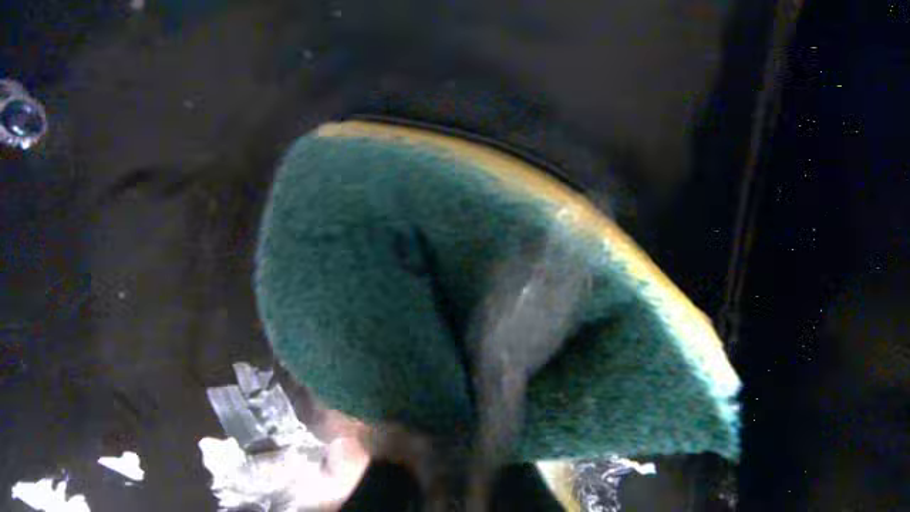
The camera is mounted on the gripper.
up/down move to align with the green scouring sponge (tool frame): Up 0.042 m
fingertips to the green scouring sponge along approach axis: 0.014 m
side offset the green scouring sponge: Left 0.009 m
